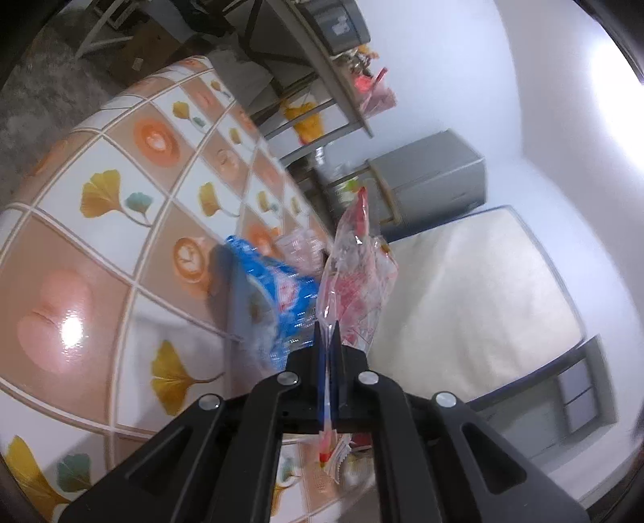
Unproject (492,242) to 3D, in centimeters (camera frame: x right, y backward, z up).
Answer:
(154.1, -183.0, 27.5)

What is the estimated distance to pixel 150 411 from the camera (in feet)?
0.372

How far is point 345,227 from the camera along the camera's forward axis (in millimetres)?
144

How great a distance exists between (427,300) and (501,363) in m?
0.781

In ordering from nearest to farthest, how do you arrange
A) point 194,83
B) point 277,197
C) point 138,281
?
point 138,281, point 194,83, point 277,197

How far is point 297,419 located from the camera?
0.068 metres

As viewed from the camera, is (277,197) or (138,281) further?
(277,197)

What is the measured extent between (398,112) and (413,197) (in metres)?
0.879

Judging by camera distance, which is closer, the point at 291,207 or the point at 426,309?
the point at 291,207

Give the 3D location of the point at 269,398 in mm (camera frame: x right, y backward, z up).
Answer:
(-16, -69, -39)

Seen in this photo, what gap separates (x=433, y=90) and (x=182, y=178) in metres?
2.537

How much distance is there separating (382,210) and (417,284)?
2.352ft

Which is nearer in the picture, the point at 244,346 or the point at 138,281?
the point at 138,281

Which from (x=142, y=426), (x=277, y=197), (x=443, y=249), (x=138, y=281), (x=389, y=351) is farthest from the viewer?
(x=443, y=249)

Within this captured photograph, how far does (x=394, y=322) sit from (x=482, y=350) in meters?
0.727

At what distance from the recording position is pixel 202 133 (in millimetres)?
282

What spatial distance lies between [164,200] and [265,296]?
0.436 feet

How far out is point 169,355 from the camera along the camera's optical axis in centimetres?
14.9

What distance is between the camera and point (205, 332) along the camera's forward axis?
19.2 centimetres

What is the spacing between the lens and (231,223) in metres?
0.289

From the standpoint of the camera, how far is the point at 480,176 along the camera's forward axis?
5.943 ft

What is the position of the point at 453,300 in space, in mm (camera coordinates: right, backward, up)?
(1025, -1722, -215)

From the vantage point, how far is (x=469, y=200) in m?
2.038
